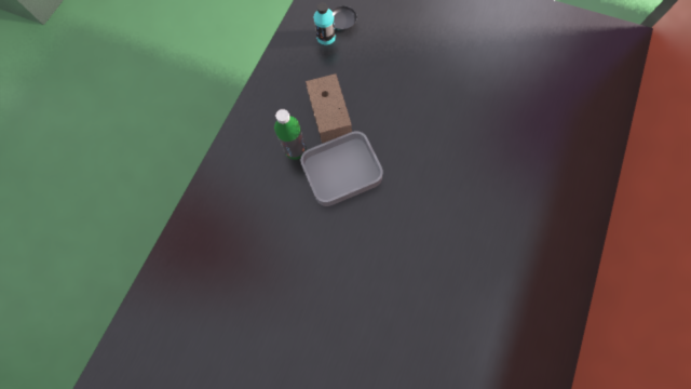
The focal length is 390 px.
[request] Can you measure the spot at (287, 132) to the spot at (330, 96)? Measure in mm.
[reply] 196
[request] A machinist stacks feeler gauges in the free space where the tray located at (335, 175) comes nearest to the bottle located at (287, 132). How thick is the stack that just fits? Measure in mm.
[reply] 10
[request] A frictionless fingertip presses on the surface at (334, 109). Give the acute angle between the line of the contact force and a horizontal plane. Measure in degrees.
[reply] 90
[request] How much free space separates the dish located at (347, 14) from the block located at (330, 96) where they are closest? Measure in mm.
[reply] 192
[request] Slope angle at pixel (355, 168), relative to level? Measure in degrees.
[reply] 0
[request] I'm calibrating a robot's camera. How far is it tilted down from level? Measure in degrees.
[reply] 72
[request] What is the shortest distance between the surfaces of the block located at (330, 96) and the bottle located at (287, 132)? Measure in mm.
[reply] 46
